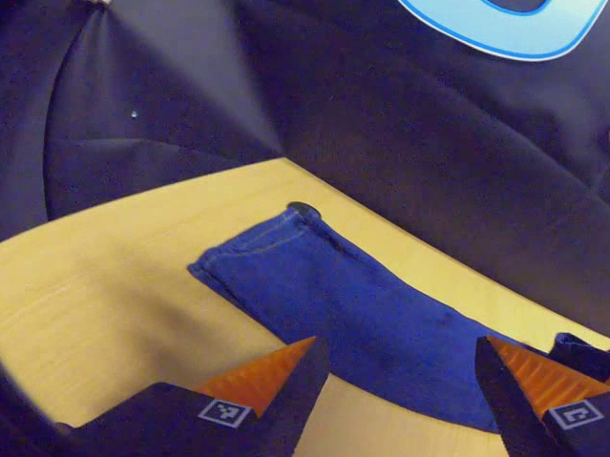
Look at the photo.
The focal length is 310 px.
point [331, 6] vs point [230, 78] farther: Point [230, 78]
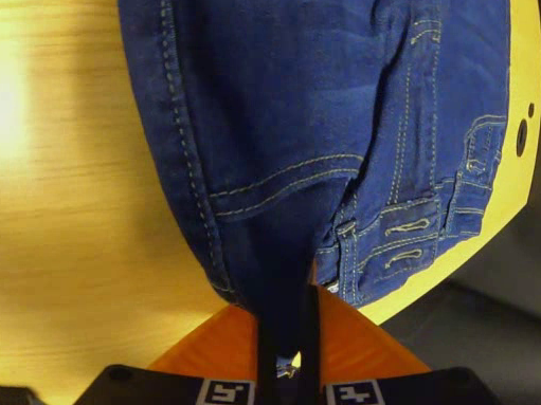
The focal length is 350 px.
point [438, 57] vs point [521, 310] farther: Point [521, 310]
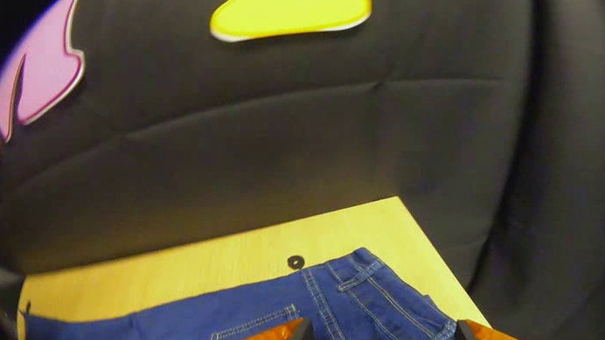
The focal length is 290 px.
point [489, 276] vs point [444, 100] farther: Point [489, 276]
